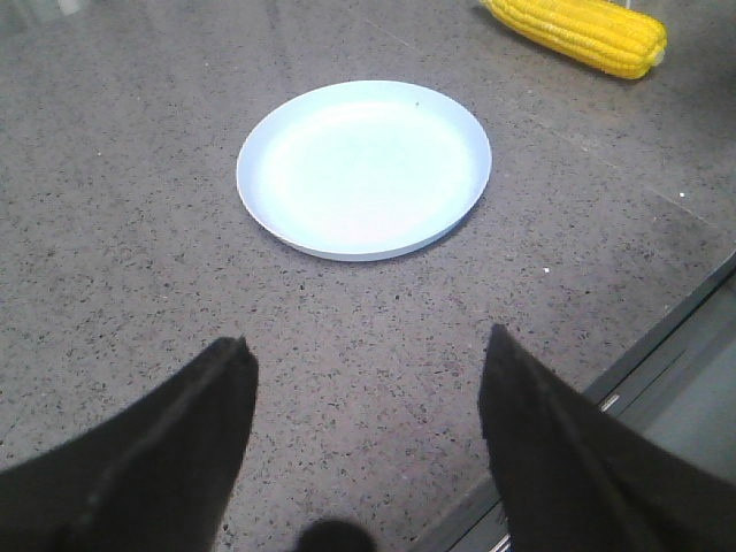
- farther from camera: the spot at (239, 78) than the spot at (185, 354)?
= yes
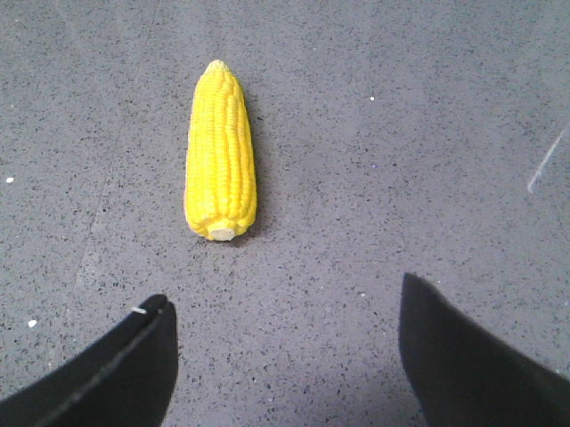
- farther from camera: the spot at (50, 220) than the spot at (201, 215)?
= yes
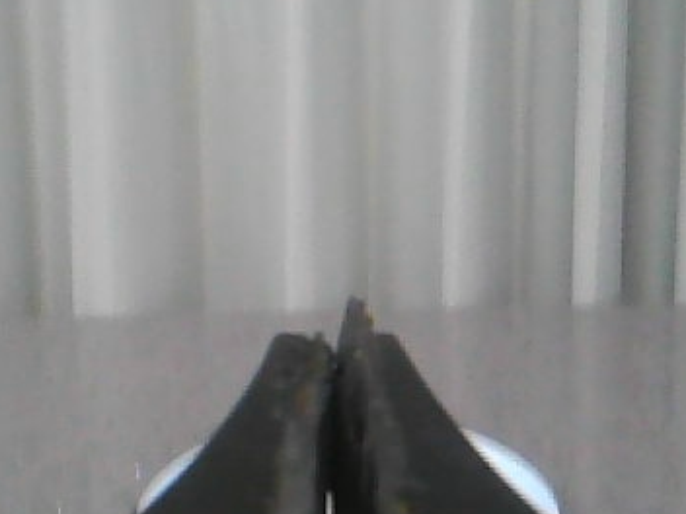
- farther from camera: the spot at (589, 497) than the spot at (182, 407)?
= no
